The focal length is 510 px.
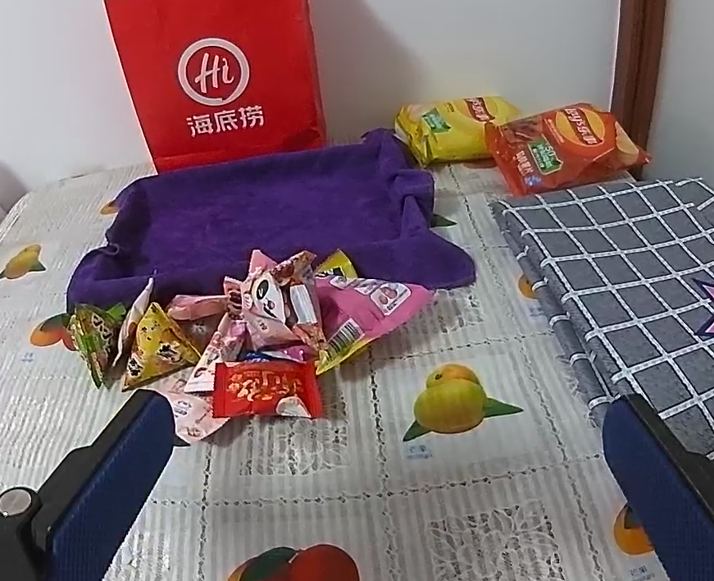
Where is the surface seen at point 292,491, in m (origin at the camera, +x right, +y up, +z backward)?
(-0.045, -0.136, -0.319)

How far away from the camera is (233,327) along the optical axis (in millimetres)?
409

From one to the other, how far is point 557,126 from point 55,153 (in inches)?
29.54

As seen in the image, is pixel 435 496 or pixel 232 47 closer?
pixel 435 496

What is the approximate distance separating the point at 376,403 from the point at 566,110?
432 mm

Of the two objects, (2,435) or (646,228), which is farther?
(646,228)

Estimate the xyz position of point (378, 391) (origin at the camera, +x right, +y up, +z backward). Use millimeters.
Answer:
(16, -77, -380)

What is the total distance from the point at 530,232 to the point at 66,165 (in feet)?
2.32

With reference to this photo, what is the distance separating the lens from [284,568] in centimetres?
28.1

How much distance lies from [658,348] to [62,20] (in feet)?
2.68

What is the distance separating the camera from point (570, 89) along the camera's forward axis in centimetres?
69.5

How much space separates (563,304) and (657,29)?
51.1cm

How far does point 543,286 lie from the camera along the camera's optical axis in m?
0.42

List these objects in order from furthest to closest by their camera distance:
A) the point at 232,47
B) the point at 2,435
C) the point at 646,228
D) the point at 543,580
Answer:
the point at 232,47 > the point at 646,228 > the point at 2,435 > the point at 543,580

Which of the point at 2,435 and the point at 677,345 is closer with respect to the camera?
the point at 677,345

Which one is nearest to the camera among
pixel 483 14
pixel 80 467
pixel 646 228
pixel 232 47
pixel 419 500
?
pixel 80 467

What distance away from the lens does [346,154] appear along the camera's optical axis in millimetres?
599

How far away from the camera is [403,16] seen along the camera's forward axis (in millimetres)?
612

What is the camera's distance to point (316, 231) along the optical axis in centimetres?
53.1

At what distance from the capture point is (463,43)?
64.2 cm

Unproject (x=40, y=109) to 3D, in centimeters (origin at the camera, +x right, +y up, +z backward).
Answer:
(-50.4, 27.1, -64.4)

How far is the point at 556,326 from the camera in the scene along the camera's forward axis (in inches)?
15.35

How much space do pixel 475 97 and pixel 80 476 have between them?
2.408 feet
